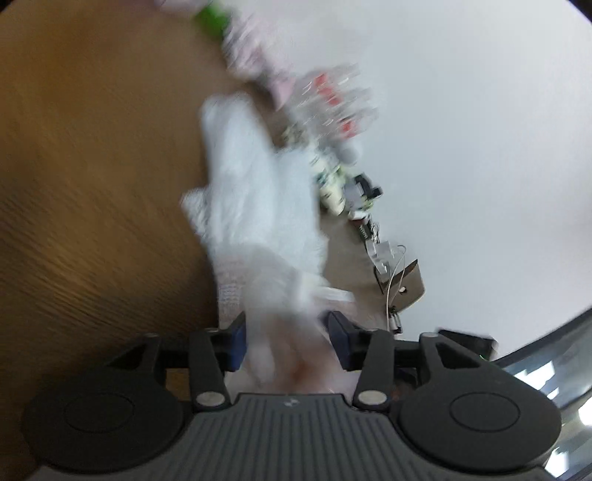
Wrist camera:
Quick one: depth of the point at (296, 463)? 4.0 cm
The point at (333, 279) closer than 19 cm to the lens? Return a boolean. false
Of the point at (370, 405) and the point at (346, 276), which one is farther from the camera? the point at (346, 276)
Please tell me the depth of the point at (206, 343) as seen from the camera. 9.0 cm
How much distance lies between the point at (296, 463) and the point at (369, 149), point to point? 85.6 cm
